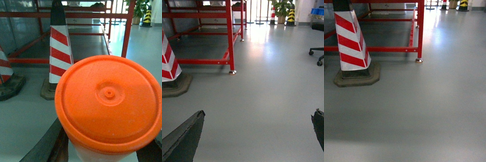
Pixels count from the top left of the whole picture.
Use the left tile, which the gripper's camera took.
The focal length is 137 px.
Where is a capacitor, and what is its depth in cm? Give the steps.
Position in the image: (109, 101)
Edges: (85, 58), (135, 150)
Size in the image = sqrt((135 - 85)**2 + (150 - 58)**2) = 105 px
Actual size ~ 4.8 cm
Distance from the camera = focal length * actual size / size in the image = 137 * 4.8 / 105 = 6.3 cm
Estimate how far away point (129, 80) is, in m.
0.064
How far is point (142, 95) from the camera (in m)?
0.063
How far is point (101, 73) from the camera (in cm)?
6.4
